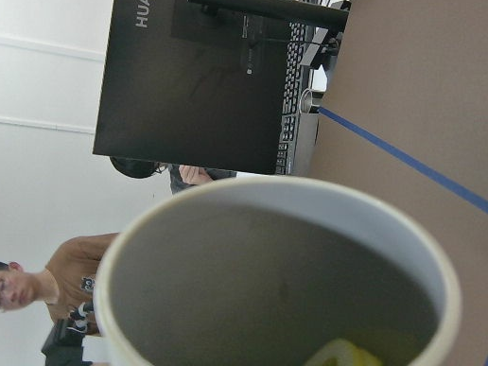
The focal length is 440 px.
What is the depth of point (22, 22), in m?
2.247
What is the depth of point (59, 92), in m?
2.369
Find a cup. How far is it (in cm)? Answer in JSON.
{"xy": [255, 270], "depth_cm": 15.5}
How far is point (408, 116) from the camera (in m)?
0.502
